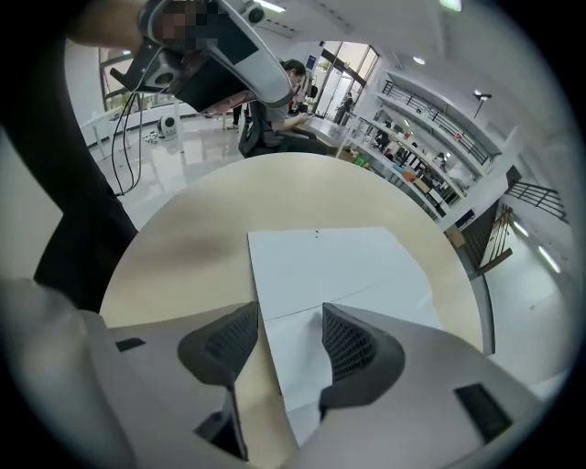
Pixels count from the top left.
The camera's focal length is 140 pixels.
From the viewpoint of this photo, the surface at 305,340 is 0.108 m away.
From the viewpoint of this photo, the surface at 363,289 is 0.152 m away.
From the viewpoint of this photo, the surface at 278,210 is 0.197 m away.
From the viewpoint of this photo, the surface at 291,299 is 0.129 m away.
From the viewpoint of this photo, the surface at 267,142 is 0.882 m away.
